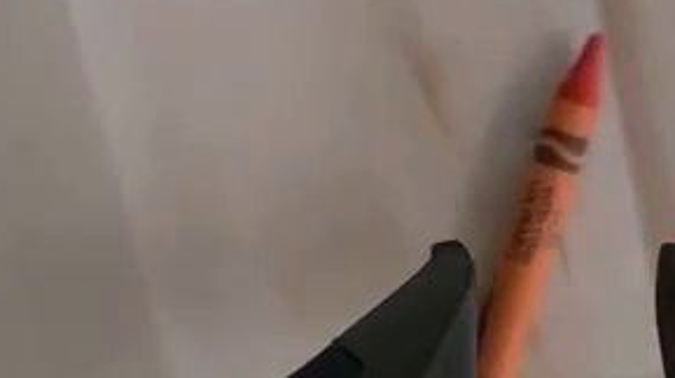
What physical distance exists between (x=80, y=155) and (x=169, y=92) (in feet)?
0.059

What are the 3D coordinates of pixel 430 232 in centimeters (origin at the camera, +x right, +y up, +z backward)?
(1.7, -0.8, -13.4)

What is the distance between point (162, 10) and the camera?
134mm

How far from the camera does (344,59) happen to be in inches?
5.18

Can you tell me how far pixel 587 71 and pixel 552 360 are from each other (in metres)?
0.053

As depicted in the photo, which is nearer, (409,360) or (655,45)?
(409,360)

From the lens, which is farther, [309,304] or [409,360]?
[309,304]

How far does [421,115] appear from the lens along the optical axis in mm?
132

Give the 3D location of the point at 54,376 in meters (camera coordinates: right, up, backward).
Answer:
(-0.046, -0.032, -0.144)

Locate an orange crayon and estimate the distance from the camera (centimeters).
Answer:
(543, 204), 12.5 centimeters

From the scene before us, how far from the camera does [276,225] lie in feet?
0.449

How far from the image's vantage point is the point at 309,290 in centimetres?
13.8

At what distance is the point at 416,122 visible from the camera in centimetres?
13.2

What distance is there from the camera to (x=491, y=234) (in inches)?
5.22

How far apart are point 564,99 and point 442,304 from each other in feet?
0.183

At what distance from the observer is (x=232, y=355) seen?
14.1 cm

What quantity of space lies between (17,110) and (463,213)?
0.076 m
